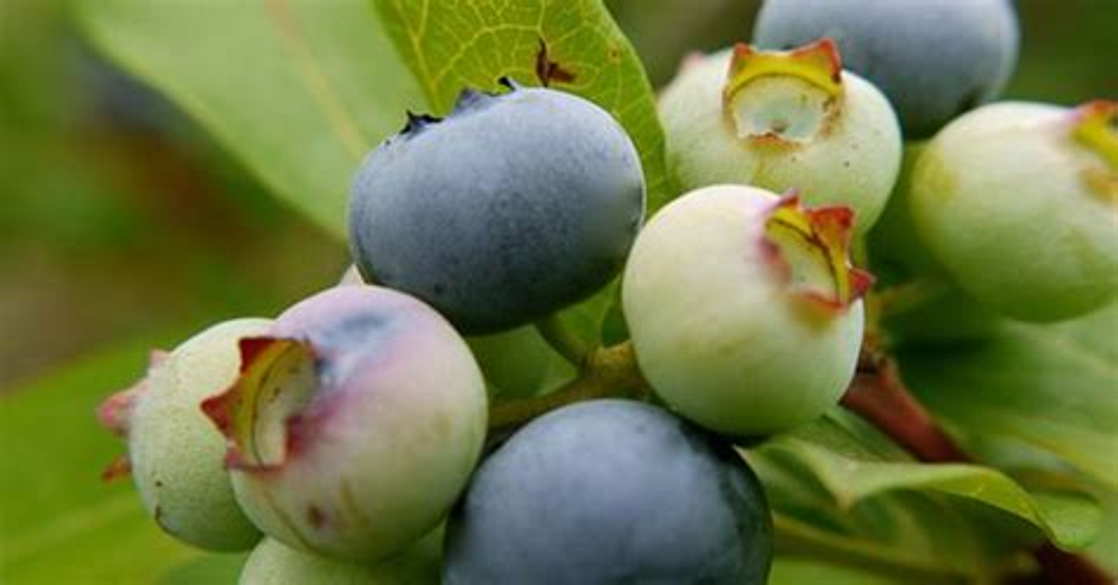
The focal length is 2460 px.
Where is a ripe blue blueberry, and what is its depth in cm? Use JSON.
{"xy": [498, 206], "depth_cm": 12.0}
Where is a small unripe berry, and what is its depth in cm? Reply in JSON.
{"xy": [746, 307], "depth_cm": 11.6}
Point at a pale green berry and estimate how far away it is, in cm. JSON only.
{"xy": [352, 423], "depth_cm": 11.4}
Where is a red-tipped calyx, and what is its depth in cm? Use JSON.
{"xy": [265, 404], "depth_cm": 11.9}
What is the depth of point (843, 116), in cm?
13.3
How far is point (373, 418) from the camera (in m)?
0.114
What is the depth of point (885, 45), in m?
0.148
